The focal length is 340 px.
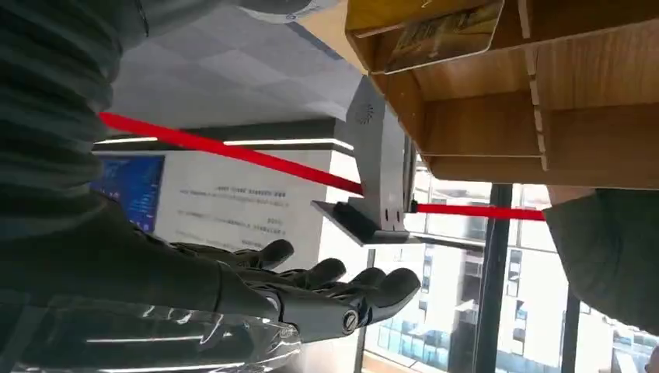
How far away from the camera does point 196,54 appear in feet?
7.704

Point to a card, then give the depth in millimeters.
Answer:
(444, 35), 172 millimeters

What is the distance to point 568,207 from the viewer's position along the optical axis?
0.719 m

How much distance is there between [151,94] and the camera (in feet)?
11.382

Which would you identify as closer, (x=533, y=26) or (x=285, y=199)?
(x=533, y=26)

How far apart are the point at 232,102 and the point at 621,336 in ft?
13.429

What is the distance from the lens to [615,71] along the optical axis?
0.226m

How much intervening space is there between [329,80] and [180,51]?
1.071m

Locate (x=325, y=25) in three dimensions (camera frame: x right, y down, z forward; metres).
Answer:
(-0.005, -0.164, 0.335)

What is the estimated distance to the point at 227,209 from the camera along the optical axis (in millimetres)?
4339

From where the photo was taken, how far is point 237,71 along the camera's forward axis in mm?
2579

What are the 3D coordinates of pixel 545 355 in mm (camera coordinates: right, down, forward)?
(1972, 1524, 3040)

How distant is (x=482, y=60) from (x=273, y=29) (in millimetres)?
1871

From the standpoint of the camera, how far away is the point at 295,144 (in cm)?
378.2

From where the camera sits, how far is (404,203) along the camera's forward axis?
1558 millimetres

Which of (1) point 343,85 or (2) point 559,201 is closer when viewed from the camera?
(2) point 559,201

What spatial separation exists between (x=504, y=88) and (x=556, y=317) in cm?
359.7
